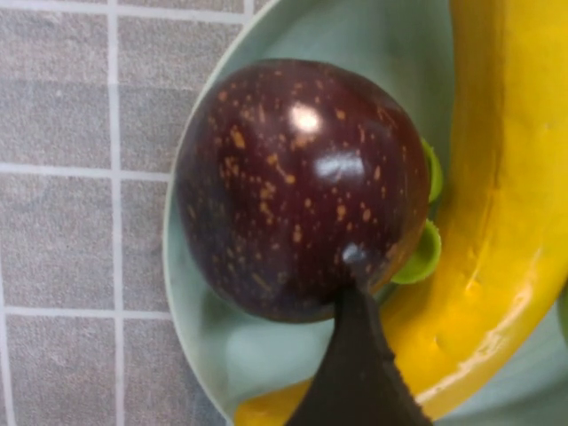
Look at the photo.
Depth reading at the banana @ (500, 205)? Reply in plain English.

Estimated at 13.4 cm.

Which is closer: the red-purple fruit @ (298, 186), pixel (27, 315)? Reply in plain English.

Looks like the red-purple fruit @ (298, 186).

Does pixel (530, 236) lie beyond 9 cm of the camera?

yes

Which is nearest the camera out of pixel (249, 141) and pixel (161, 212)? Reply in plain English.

The nearer one is pixel (249, 141).

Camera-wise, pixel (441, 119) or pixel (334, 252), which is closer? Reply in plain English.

Pixel (334, 252).

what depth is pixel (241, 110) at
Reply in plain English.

Estimated at 11.7 cm.

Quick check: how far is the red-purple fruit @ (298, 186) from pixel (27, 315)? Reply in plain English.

Approximately 11.9 cm.

